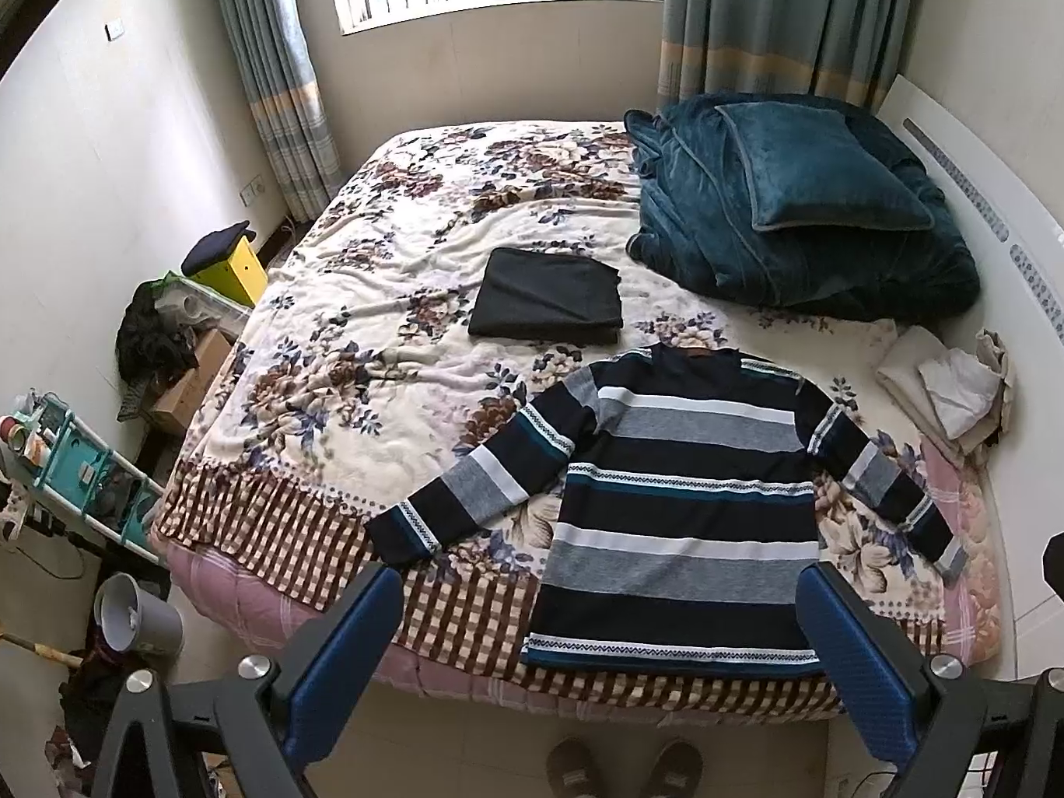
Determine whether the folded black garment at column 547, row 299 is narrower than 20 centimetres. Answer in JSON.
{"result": false}
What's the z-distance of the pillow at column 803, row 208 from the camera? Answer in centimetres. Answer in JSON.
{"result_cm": 85.9}
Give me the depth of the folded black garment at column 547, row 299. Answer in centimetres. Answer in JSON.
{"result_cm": 99.6}
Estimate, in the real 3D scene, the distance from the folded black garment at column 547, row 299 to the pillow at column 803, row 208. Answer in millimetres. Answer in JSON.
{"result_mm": 586}
